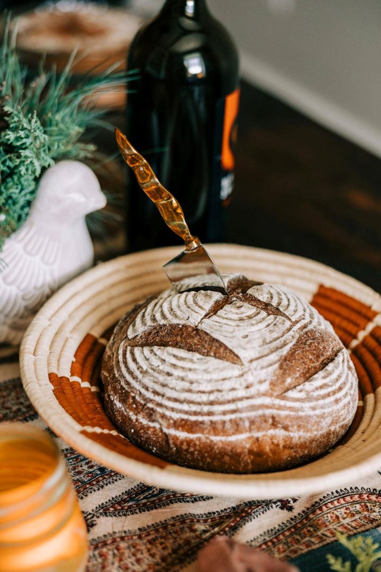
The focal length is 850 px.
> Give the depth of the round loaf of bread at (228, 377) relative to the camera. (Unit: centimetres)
About 50.7 cm.
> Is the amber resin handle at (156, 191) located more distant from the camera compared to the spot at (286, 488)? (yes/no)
yes
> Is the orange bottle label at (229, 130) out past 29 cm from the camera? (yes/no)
yes
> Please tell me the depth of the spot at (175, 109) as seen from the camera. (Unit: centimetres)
63.9 cm.
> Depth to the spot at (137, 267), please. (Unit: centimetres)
Roughly 64.8 cm from the viewpoint.
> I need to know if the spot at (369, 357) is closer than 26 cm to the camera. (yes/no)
no
